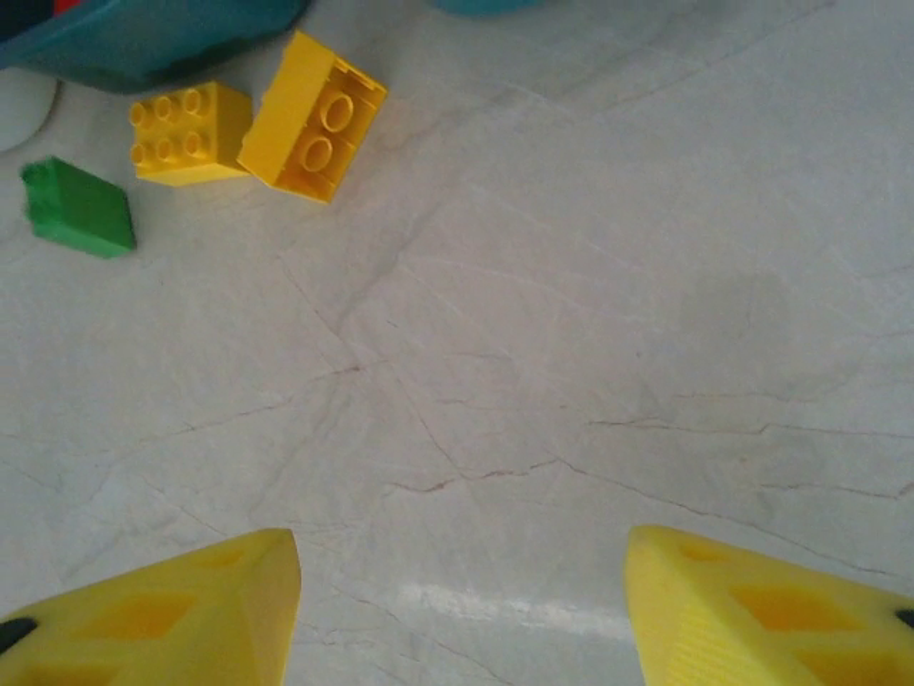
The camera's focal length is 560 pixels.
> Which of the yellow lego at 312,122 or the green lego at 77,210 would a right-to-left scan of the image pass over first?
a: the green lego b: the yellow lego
b
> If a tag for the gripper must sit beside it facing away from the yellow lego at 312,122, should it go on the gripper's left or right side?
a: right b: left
a
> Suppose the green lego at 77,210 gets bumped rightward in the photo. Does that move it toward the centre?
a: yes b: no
a
